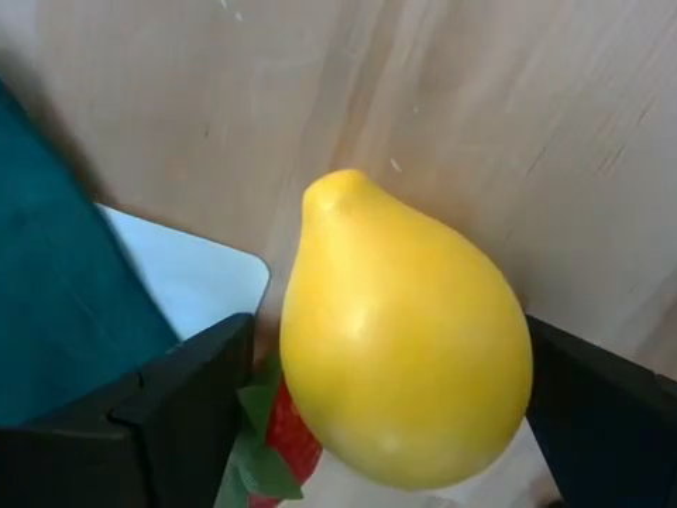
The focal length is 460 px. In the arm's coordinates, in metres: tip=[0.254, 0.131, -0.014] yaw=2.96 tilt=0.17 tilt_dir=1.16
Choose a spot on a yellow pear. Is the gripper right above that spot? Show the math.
Yellow pear: pixel (402, 353)
Spot straight below the gripper: (391, 337)
Offset right in the image: about 0.001 m
Offset up in the image: about 0.019 m (as if seen from straight overhead; perspective puts the point's pixel below the landing spot)
Image right, in the arm's axes = (cos(yaw), sin(yaw)) = (cos(2.96), sin(2.96)) = (-0.984, 0.181)
Image up, in the arm's axes = (-sin(yaw), cos(yaw)) = (-0.181, -0.984)
Move = offset right * image right + offset up * image up = 0.001 * (-0.984, 0.181) + 0.019 * (-0.181, -0.984) = (-0.004, -0.019) m
Target = tip + move = (0.254, 0.131) + (-0.004, -0.019) = (0.250, 0.112) m
Distance to move = sqrt((-0.004)^2 + (-0.019)^2) = 0.019 m
Lined up (within 0.02 m)? 0.019 < 0.02, so yes
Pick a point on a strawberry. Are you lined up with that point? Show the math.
Strawberry: pixel (294, 439)
Spot straight below the gripper: (391, 337)
Offset right in the image: about -0.021 m
Offset up in the image: about -0.017 m
Image right, in the arm's axes = (cos(yaw), sin(yaw)) = (cos(2.96), sin(2.96)) = (-0.984, 0.181)
Image up, in the arm's axes = (-sin(yaw), cos(yaw)) = (-0.181, -0.984)
Move = offset right * image right + offset up * image up = -0.021 * (-0.984, 0.181) + (-0.017) * (-0.181, -0.984) = (0.024, 0.013) m
Target = tip + move = (0.254, 0.131) + (0.024, 0.013) = (0.278, 0.144) m
Distance to move = sqrt(0.024^2 + 0.013^2) = 0.027 m
Lined up (within 0.02 m)? 0.027 >= 0.02, so no
